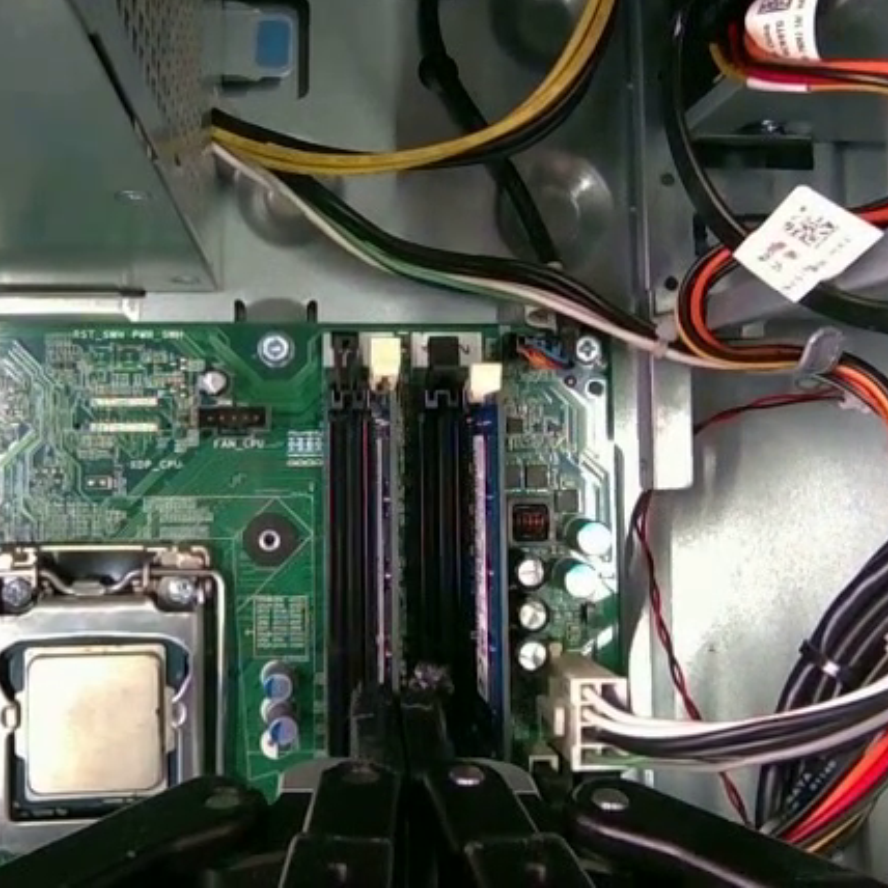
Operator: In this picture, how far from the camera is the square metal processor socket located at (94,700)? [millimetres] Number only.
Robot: 176
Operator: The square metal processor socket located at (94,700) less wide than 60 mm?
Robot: yes
